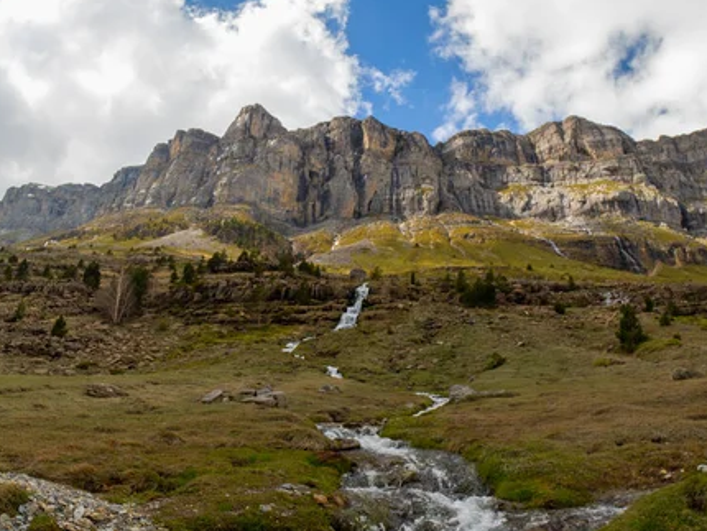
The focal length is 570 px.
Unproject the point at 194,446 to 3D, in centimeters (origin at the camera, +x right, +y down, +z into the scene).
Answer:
(-943, 1079, 3316)

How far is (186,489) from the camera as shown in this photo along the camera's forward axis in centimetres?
2394

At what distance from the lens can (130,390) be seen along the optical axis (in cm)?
5508

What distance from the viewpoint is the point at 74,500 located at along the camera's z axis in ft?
66.2

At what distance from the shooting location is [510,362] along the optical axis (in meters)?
77.7

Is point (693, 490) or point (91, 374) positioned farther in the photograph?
point (91, 374)

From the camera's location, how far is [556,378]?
216 feet

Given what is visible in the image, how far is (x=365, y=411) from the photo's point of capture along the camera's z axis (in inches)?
2093

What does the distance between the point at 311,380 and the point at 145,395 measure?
891 inches

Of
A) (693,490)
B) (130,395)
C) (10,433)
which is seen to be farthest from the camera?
(130,395)

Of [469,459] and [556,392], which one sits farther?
[556,392]

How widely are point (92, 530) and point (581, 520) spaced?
1718 cm

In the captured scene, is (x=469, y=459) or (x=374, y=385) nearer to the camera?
(x=469, y=459)

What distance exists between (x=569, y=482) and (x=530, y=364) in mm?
51401

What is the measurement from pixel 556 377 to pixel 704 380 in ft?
60.6

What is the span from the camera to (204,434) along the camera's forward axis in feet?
120

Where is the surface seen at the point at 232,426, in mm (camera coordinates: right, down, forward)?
(-8599, 11512, 39747)

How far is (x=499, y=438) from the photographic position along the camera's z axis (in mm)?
36266

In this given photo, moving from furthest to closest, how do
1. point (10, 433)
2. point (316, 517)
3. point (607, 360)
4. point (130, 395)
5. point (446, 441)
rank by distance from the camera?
point (607, 360)
point (130, 395)
point (446, 441)
point (10, 433)
point (316, 517)

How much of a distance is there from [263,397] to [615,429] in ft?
98.1

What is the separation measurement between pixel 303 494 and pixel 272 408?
2468 cm

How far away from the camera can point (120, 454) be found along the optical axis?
2928 centimetres

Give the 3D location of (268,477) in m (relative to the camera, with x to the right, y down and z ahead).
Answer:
(-4.05, 10.16, 26.64)
